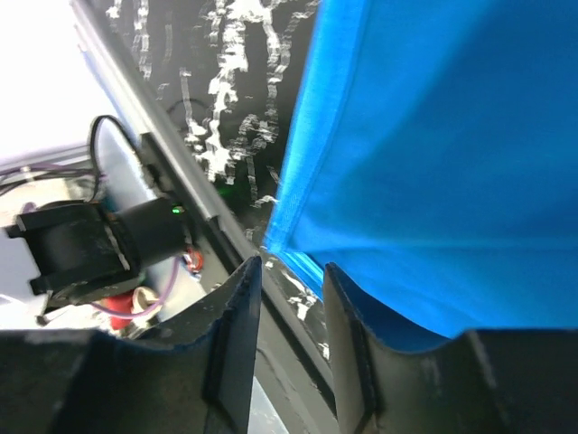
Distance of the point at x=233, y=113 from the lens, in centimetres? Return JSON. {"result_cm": 24.3}
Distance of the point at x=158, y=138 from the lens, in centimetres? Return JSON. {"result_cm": 37.0}
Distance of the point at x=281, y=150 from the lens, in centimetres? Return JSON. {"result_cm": 21.7}
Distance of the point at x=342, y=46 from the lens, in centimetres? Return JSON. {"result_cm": 15.0}
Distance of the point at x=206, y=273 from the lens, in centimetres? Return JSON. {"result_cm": 38.4}
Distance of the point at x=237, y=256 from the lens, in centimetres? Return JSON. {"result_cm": 33.0}
